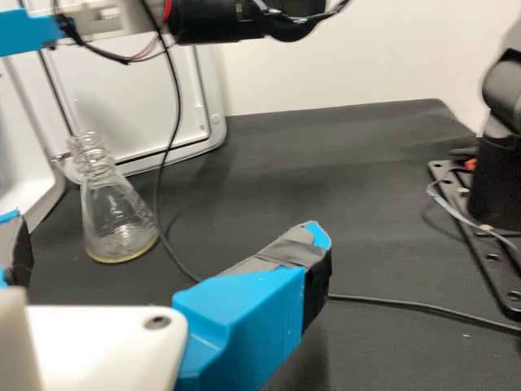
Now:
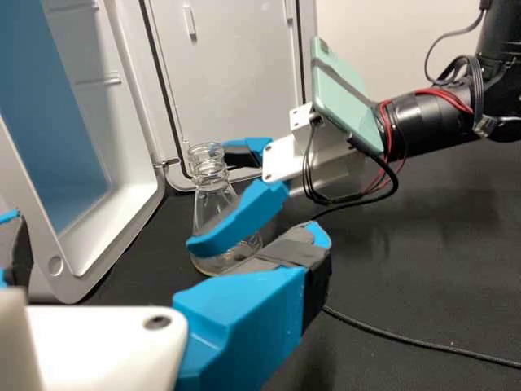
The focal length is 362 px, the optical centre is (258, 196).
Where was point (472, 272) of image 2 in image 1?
[333, 232]
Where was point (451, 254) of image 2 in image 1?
[319, 219]
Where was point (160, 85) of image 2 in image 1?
[47, 79]
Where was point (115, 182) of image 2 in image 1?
[8, 179]
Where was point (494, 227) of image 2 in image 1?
[356, 194]
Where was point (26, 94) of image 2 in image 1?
out of view
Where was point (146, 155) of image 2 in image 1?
[39, 150]
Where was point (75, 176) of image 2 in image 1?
out of view
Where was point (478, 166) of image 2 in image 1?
[353, 145]
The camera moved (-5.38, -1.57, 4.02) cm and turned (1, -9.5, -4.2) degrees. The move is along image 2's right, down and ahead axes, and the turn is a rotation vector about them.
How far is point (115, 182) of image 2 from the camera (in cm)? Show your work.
In image 1: (8, 179)
Lens distortion: too large to triangulate
Depth by eye ≈ 57.1 cm
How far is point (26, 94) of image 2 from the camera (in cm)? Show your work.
In image 1: out of view, so can't triangulate
Depth by eye ≈ 44.0 cm
